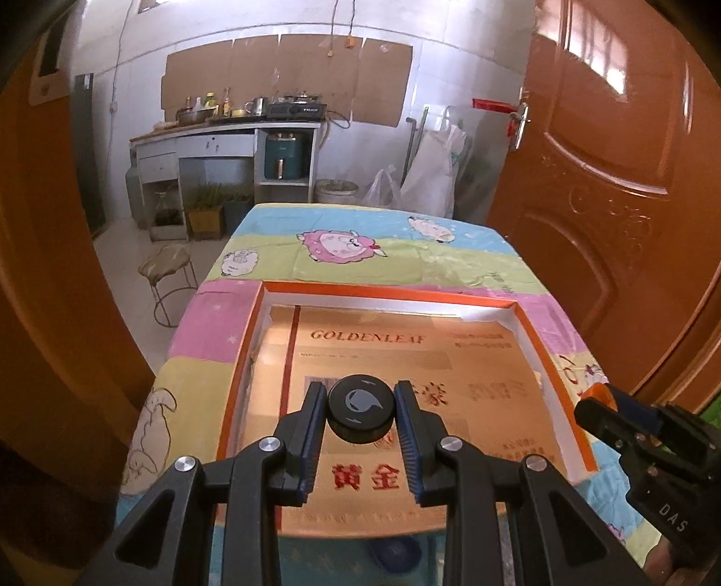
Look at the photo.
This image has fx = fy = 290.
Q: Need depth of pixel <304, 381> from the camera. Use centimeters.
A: 22.6 centimeters.
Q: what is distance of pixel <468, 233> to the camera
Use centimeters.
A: 56.0 centimeters.
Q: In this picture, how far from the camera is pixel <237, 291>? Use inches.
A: 12.3 inches.
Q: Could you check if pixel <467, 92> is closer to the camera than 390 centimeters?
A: Yes.
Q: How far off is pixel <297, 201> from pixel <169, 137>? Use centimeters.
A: 92.0 centimeters.
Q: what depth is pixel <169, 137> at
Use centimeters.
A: 118.5 centimeters.
